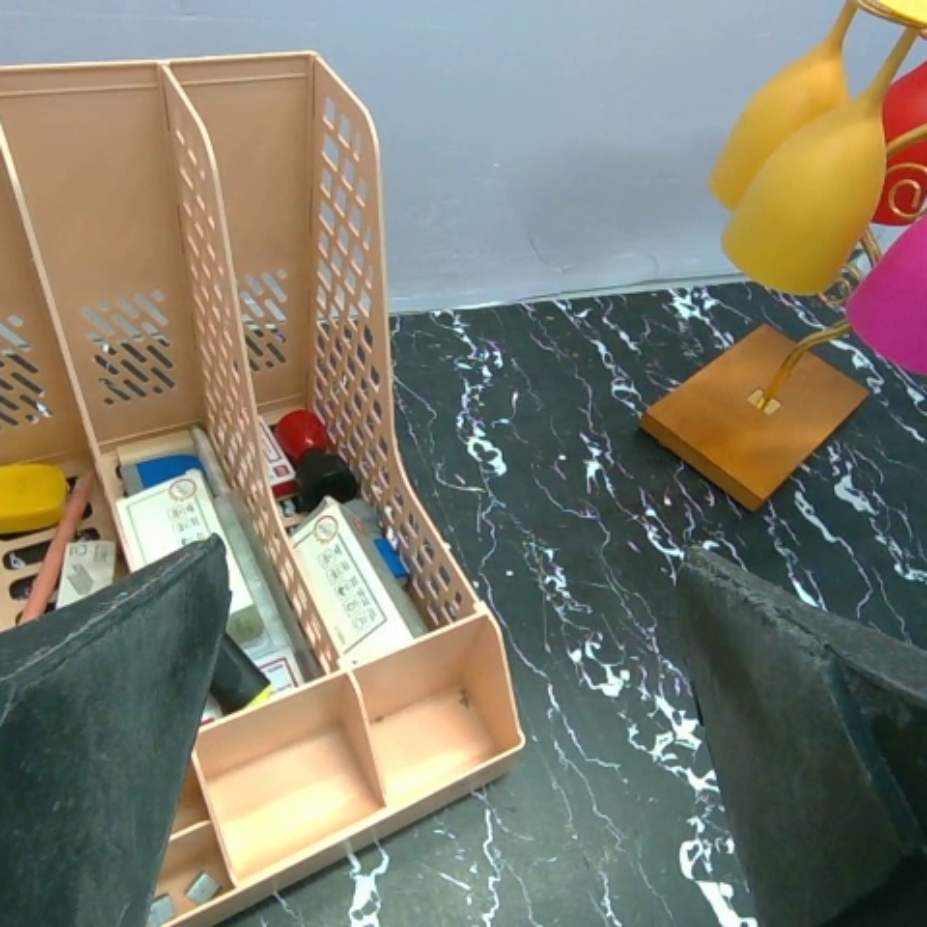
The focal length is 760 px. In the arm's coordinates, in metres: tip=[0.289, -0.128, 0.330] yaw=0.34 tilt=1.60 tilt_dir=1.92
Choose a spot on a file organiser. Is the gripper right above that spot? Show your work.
File organiser: pixel (337, 329)
Where the gripper would land: (342, 917)
Error right in the picture ≈ -0.045 m
Error up in the picture ≈ 0.310 m
Picture right, in the arm's axes = (cos(yaw), sin(yaw)) = (cos(0.34), sin(0.34)) = (0.943, 0.333)
Picture up, in the arm's axes = (-sin(yaw), cos(yaw)) = (-0.333, 0.943)
Move = error right * picture right + error up * picture up = -0.045 * (0.943, 0.333) + 0.310 * (-0.333, 0.943) = (-0.146, 0.277) m
Goal = tip + move = (0.289, -0.128) + (-0.146, 0.277) = (0.143, 0.149) m
Length of the move = sqrt((-0.146)^2 + 0.277^2) = 0.313 m
Lined up (within 0.02 m)? 0.313 >= 0.02, so no
